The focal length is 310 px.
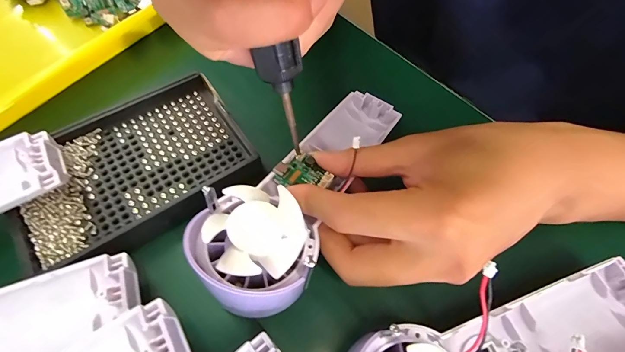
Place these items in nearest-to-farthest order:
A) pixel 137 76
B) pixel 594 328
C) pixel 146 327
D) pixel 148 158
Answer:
pixel 146 327, pixel 594 328, pixel 148 158, pixel 137 76

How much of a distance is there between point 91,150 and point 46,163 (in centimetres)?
3.3

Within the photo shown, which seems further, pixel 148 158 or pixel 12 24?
pixel 12 24

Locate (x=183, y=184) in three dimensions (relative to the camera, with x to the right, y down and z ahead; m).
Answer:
(-0.082, 0.005, 0.198)

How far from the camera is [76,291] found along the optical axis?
0.158 metres

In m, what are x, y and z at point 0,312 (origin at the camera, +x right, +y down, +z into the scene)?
(-0.152, 0.066, 0.152)

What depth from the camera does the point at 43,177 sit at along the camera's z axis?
0.171 m

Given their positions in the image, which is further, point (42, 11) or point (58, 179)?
point (42, 11)

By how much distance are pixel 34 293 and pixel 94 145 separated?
9.6 centimetres

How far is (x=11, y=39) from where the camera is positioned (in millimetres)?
363

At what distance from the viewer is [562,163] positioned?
0.155 meters

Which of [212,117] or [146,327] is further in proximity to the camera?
[212,117]

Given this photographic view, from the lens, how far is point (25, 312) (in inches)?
6.05

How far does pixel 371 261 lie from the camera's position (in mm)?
155

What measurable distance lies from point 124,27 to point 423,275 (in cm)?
27.5

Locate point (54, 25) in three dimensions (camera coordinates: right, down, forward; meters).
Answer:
(-0.245, -0.143, 0.297)

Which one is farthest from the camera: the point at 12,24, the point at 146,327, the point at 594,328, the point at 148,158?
the point at 12,24

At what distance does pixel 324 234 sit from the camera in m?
0.176

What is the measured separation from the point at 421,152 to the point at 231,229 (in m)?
0.103

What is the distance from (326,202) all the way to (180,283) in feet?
0.325

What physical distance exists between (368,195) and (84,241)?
0.161m

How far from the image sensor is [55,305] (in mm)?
155

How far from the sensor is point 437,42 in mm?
276
